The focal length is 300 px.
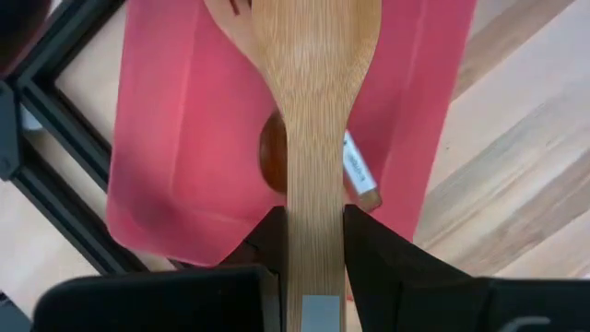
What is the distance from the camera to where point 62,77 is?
0.243 metres

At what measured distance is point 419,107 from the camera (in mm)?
225

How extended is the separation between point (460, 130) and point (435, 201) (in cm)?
5.8

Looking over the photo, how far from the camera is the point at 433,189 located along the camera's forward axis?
0.233 m

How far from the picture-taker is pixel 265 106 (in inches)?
9.33

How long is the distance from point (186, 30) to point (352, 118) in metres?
0.143

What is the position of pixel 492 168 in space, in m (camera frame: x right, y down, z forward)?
(0.150, 0.000, 0.227)

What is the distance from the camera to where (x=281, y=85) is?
12.2cm

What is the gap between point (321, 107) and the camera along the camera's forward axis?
0.393 ft

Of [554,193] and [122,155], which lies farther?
[554,193]

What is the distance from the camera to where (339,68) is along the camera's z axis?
12.1 centimetres

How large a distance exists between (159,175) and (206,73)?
0.089 meters

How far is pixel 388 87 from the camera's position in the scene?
8.92 inches

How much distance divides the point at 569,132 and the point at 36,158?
1.393 ft

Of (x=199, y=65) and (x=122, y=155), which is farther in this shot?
(x=199, y=65)

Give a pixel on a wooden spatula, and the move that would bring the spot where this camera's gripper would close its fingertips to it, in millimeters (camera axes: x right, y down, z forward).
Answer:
(314,110), offset (-3, -43, 10)

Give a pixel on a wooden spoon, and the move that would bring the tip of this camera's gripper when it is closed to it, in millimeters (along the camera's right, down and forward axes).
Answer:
[273,159], offset (-27, -26, 110)

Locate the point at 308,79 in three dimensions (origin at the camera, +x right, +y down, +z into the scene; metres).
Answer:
(0.005, -0.036, 0.122)

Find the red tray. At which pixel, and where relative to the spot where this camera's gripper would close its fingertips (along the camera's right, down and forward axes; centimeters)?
(175, 129), offset (-10.6, -5.0, 12.6)
